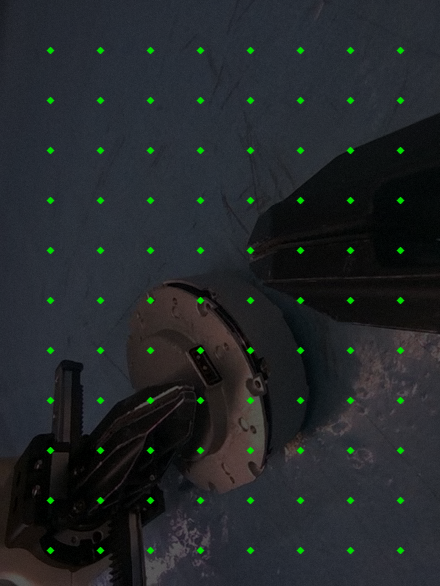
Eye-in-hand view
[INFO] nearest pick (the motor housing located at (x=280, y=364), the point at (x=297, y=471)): The motor housing located at (x=280, y=364).
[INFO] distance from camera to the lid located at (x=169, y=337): 15.4cm.
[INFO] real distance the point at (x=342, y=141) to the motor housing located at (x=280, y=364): 9.2cm.
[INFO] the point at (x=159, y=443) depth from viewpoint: 14.2cm.
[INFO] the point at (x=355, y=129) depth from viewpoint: 14.0cm.
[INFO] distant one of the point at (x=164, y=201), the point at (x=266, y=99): The point at (x=164, y=201).
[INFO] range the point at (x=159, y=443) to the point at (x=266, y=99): 15.8cm.
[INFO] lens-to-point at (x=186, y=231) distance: 21.2cm.
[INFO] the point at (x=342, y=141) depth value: 14.4cm.
